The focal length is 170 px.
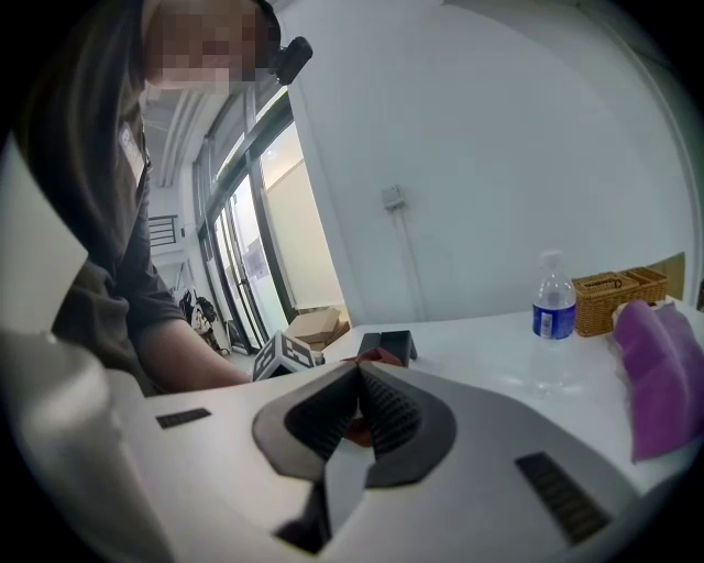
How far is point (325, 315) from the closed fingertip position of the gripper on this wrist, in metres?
0.71

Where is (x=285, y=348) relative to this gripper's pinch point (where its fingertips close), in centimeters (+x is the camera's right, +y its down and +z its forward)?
(-7.8, 3.2, 8.3)

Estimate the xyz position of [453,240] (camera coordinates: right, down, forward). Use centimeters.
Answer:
(37.2, -14.8, 55.8)

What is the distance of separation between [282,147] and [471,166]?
5.093 feet

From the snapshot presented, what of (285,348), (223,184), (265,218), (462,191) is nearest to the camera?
(285,348)

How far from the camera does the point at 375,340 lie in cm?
38.0

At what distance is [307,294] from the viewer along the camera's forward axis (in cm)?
142.5

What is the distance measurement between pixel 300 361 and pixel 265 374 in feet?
0.15

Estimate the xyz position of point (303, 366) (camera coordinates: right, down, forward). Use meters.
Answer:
(-0.061, 0.104, 0.181)

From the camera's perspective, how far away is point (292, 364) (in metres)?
0.17

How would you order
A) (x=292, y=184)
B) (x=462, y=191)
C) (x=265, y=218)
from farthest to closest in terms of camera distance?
(x=265, y=218) → (x=292, y=184) → (x=462, y=191)

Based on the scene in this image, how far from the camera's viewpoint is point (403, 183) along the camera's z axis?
59.2cm

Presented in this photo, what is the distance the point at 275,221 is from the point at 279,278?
546 millimetres

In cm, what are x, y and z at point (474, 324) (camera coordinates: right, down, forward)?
(38.0, 14.3, 44.9)

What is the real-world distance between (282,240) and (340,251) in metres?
0.92

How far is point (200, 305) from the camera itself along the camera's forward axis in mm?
2303

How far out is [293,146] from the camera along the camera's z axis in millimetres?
1163

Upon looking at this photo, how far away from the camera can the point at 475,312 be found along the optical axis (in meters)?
0.56

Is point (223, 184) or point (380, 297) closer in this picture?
point (380, 297)

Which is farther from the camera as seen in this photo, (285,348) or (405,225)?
(405,225)

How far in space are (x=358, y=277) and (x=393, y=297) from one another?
0.19 meters

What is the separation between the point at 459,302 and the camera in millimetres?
593

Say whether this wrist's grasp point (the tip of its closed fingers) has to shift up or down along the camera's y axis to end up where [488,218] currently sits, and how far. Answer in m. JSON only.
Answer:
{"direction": "up", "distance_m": 0.272}

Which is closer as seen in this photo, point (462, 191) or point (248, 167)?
point (462, 191)

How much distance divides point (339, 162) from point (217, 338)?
3.63 meters

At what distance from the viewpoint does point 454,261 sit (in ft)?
1.88

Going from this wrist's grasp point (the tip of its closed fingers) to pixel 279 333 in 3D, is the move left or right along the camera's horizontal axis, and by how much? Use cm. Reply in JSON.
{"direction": "left", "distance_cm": 9.7}
